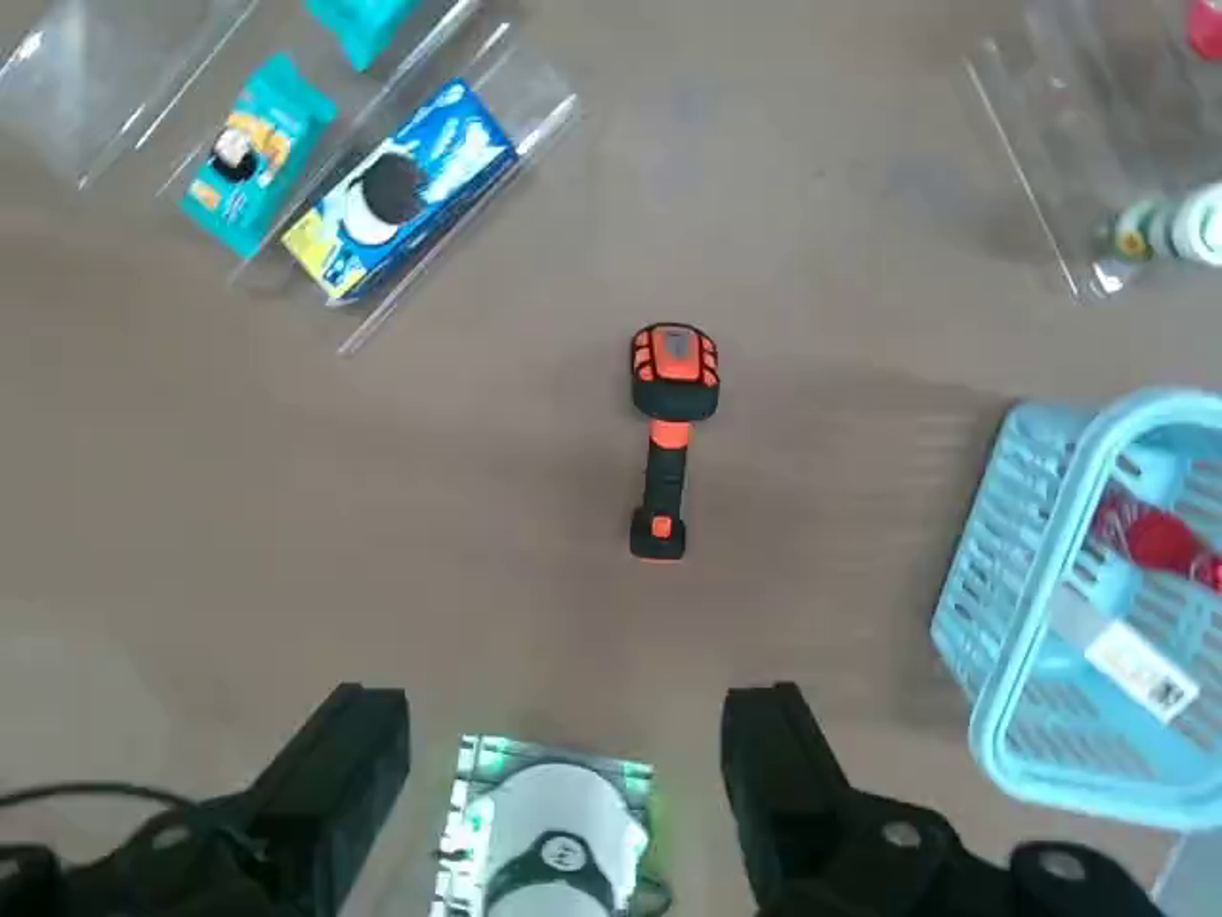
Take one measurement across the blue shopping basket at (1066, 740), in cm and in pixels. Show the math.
True size ≈ 30.9 cm
Opposite edges: (1076, 411), (1076, 810)
Size in the image = 810 - 411 = 399 px
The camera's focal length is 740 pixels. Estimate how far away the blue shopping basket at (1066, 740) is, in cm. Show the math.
Distance = focal length · true size / size in the image = 740 · 30.9 / 399 = 57.3 cm
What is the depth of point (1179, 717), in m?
0.63
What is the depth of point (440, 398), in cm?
66.2
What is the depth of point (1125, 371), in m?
0.66
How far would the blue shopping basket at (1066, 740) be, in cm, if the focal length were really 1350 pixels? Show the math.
Distance = focal length · true size / size in the image = 1350 · 30.9 / 399 = 104.5 cm
